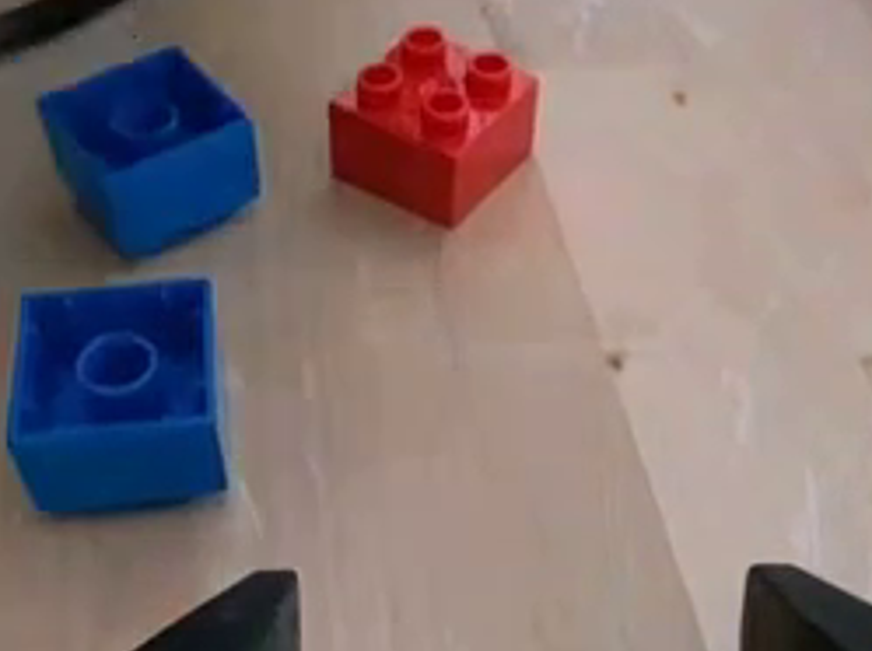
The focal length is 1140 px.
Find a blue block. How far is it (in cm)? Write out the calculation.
Pixel: (113, 379)
Edge pixels: (103, 290), (123, 506)
Span in the image = sqrt((123 - 103)^2 + (506 - 290)^2) = 217 px
Physical span ≈ 3.6 cm
Distance from the camera = focal length * physical span / span in the image = 1140 * 3.6 / 217 = 18.9 cm
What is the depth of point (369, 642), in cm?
17.5
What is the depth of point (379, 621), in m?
0.177
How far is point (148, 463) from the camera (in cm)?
18.0
